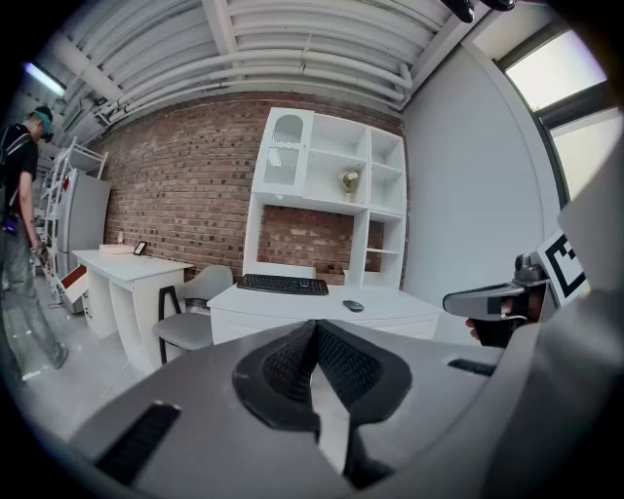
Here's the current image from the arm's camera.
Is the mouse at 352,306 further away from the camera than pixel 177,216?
No
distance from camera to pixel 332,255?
About 116.2 cm
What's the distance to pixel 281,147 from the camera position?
About 78.3 cm
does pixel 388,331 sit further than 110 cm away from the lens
No
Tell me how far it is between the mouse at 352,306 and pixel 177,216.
About 148.7 cm
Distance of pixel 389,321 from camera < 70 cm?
Yes
